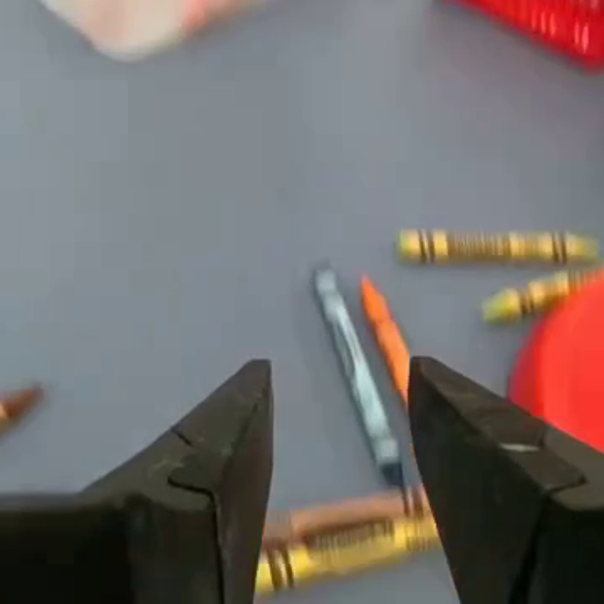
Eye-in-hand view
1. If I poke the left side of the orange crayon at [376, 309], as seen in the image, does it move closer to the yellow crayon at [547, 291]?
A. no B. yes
B. yes
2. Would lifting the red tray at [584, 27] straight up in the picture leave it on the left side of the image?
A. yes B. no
B. no
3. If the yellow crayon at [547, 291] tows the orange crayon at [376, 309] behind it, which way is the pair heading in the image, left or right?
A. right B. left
A. right
